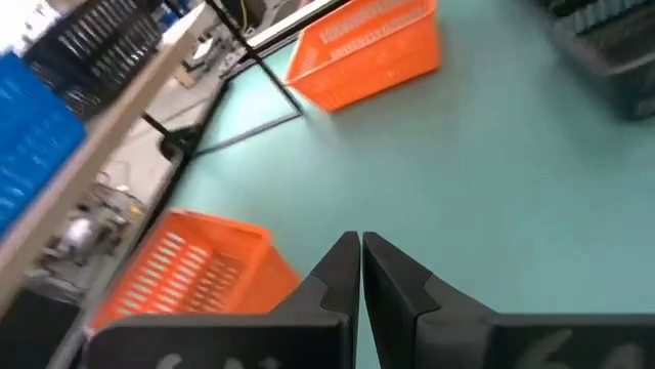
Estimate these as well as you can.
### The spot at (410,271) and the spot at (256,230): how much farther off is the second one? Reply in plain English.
It's 5.2 inches deeper.

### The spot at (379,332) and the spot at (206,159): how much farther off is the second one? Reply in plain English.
It's 15.0 inches deeper.

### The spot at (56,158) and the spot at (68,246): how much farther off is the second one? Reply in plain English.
It's 97.0 inches deeper.

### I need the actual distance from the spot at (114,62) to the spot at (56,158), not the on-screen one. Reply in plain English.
approx 3.3 inches

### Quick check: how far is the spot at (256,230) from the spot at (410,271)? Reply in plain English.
Straight line: 5.8 inches.

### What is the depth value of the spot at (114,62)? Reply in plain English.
Depth: 9.6 inches.

